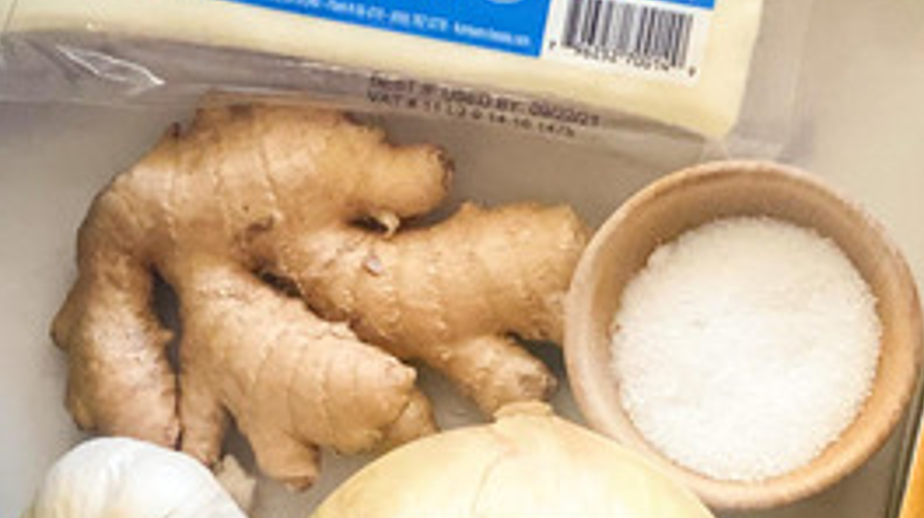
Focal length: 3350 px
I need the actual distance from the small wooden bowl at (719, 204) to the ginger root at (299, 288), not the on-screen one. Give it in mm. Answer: Somewhere around 80 millimetres.
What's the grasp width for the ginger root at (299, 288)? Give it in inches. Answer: Just about 2.7 inches.
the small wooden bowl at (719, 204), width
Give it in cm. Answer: Around 6.2 centimetres across.
